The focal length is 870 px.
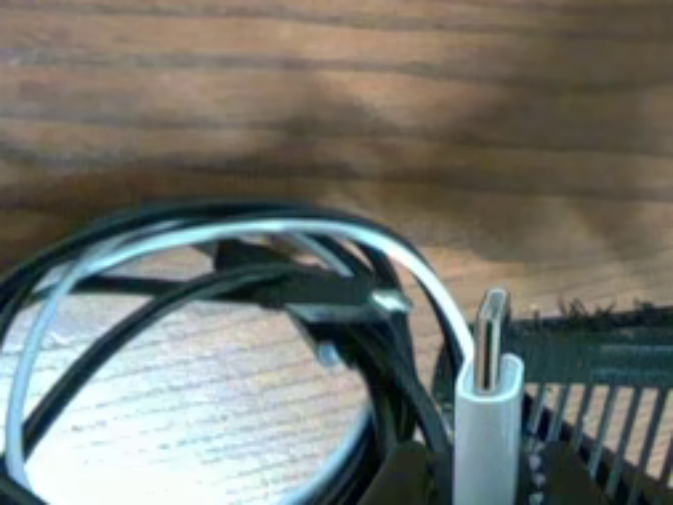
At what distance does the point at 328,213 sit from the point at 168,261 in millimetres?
41

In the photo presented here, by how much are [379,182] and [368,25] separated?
1.68 inches

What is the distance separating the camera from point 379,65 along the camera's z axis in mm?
234

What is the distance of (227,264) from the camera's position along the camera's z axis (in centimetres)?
21.0

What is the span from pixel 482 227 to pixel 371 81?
5.5 cm

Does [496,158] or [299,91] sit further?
[496,158]

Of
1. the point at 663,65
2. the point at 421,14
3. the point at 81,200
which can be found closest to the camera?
the point at 81,200

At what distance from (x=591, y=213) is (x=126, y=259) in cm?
13.9

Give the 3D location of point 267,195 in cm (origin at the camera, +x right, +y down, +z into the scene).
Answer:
(-1.7, -1.5, 22.9)

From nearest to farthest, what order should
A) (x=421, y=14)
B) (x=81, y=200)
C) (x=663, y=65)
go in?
(x=81, y=200) → (x=421, y=14) → (x=663, y=65)

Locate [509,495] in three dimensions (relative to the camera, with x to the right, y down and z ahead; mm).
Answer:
(16, 23, 81)

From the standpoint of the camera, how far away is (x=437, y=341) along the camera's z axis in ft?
0.82

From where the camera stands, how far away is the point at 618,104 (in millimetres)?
263

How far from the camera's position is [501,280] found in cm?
25.7

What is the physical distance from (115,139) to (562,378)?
119 mm

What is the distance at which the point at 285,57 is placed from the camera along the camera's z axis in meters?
0.23

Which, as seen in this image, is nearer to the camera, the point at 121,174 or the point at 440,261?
the point at 121,174

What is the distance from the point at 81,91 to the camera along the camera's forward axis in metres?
0.21

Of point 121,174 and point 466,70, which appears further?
point 466,70

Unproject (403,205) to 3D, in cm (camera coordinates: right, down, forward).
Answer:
(1.9, -1.3, 24.2)

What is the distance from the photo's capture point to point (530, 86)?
25.1cm

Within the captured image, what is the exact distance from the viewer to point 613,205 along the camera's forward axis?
10.52 inches
